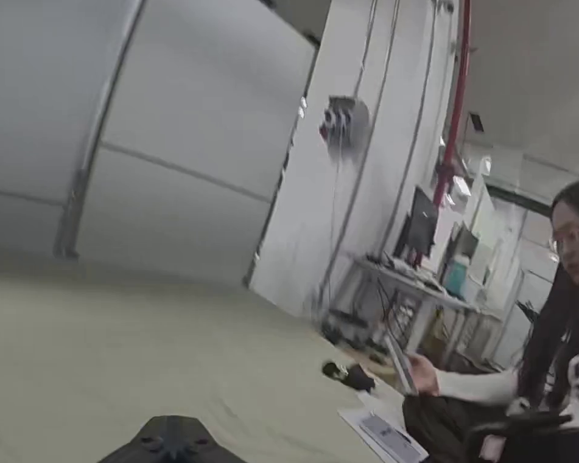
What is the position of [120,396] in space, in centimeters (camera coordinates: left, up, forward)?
(27.1, -28.0, 48.2)

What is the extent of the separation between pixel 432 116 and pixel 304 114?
113.5 centimetres

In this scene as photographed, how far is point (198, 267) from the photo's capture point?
191.0 cm

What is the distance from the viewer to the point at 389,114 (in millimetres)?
2645

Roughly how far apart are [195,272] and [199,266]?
40 millimetres

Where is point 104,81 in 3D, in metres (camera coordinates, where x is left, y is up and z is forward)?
(0.765, 0.700, 1.298)

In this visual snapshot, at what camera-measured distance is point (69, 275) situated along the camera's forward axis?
901 mm

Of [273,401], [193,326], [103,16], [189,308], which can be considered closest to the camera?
[273,401]

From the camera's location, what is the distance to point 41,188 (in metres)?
1.192

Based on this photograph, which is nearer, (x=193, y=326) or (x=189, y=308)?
(x=193, y=326)

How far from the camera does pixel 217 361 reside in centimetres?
76.5

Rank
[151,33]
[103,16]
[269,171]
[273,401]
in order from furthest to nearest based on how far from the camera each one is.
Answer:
1. [269,171]
2. [151,33]
3. [103,16]
4. [273,401]

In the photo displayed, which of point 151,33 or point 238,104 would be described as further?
point 238,104

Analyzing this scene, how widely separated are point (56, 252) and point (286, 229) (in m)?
1.982

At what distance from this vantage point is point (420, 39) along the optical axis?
251.2cm

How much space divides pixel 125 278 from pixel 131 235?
0.529 metres

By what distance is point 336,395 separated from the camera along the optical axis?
843mm

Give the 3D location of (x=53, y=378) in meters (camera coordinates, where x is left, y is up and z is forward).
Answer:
(0.378, -0.244, 0.440)

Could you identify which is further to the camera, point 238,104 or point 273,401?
point 238,104

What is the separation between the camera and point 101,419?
1.342 ft

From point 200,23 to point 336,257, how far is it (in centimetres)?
186.6

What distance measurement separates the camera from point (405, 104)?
2652mm

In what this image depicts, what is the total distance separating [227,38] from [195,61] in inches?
10.25
